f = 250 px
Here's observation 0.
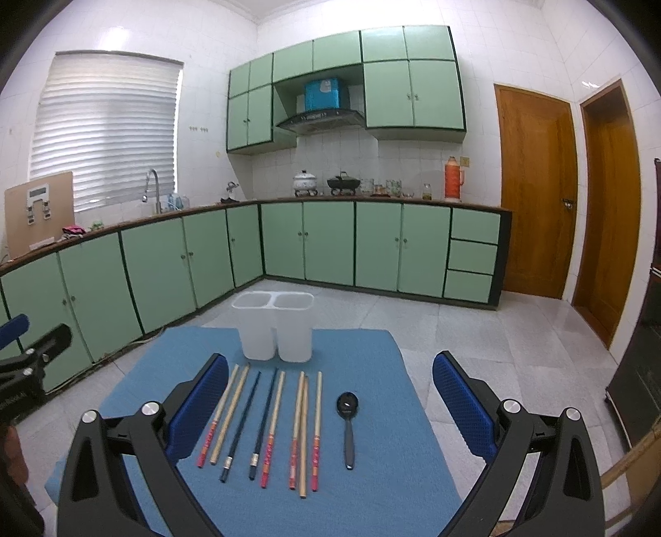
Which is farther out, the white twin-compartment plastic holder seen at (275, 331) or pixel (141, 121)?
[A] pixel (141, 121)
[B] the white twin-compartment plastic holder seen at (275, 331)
A
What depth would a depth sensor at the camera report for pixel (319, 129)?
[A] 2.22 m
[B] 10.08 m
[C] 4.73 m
A
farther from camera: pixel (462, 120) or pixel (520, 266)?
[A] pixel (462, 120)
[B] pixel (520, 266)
B
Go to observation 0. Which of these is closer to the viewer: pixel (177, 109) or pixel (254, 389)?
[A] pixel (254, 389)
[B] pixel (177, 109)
A
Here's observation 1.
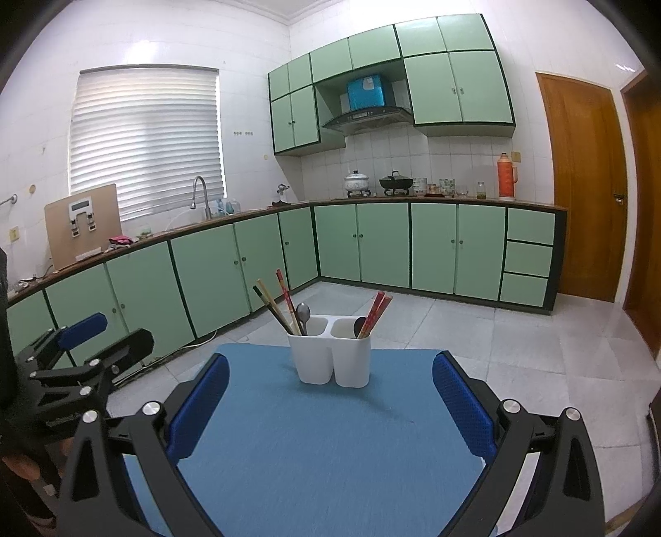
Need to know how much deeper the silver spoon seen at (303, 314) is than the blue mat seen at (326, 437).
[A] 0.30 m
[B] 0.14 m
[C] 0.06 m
B
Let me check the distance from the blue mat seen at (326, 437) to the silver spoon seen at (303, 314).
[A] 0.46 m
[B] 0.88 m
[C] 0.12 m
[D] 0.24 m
D
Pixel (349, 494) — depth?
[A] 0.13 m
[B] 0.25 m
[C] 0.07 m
B
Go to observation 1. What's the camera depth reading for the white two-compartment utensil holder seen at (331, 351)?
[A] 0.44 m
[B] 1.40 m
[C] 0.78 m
A
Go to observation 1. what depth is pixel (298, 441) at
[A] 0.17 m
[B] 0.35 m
B
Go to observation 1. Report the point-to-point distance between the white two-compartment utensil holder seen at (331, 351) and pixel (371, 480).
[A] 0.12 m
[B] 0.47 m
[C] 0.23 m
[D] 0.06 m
C
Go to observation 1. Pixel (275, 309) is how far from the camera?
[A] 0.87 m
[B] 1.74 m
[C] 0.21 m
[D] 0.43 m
D
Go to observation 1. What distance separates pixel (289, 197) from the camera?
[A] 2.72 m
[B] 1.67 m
A
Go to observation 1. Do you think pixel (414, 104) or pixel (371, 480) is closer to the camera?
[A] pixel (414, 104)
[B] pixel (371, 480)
B
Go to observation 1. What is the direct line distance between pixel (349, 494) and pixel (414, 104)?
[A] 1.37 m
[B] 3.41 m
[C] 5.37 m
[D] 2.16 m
D
